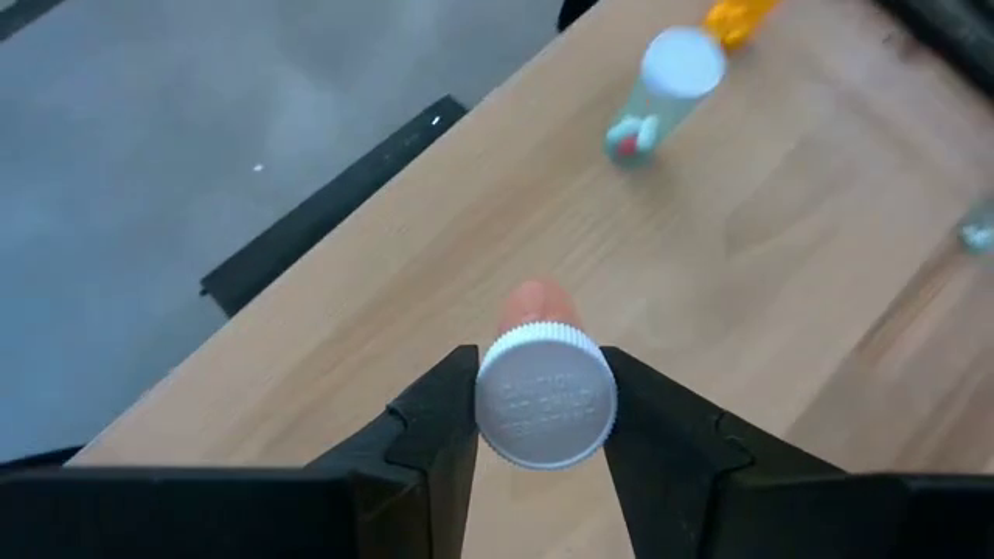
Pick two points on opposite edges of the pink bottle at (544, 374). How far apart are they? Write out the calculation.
True size ≈ 2.3 cm
Edges: (479, 374), (612, 374)
Apparent size = 612 - 479 = 133 px
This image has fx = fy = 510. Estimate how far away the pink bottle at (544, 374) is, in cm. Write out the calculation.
Distance = focal length * true size / apparent size = 510 * 2.3 / 133 = 8.8 cm
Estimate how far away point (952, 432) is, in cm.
36.8
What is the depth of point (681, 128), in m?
0.231
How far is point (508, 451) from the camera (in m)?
0.090
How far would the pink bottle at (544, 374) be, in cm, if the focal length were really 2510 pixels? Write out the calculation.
Distance = focal length * true size / apparent size = 2510 * 2.3 / 133 = 43.4 cm
